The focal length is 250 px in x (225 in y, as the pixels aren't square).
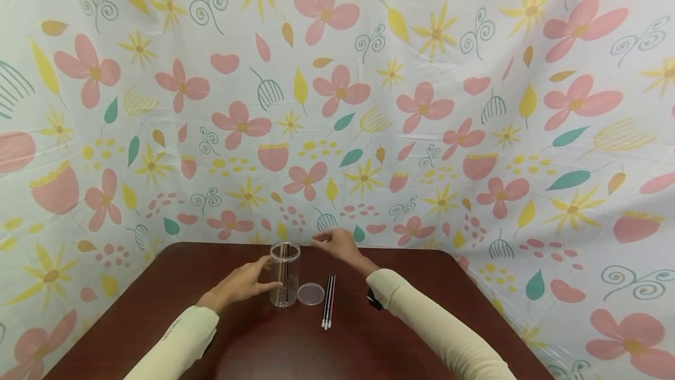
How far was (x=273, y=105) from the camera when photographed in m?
0.66

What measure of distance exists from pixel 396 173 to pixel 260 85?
0.46 meters

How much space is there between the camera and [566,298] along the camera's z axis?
1.906 ft

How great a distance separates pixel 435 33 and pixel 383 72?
0.15m

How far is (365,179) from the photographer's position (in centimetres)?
77.6

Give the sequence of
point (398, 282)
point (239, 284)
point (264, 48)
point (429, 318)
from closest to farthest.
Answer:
1. point (429, 318)
2. point (398, 282)
3. point (239, 284)
4. point (264, 48)

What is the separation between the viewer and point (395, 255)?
96.5cm

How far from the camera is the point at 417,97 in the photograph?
0.65m

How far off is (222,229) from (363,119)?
0.61 m

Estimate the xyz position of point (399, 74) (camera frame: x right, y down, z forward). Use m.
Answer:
(0.179, -0.322, 0.628)

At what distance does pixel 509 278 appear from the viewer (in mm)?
719

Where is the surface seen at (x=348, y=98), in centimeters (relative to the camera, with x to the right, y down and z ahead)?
(5.4, -27.1, 66.8)

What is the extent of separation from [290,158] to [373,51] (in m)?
0.37

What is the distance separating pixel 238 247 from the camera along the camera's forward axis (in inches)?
41.53

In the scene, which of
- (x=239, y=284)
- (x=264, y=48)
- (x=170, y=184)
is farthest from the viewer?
(x=170, y=184)

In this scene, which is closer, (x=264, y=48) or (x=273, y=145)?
(x=264, y=48)

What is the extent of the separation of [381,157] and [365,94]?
0.20m

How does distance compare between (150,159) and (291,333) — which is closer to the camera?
(291,333)

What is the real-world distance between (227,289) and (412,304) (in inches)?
14.40

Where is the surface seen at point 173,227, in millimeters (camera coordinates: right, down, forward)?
(-520, 139, 841)

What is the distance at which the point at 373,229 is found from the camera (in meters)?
0.88

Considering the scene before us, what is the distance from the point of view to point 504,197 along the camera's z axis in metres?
0.74

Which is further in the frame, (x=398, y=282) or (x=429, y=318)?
(x=398, y=282)
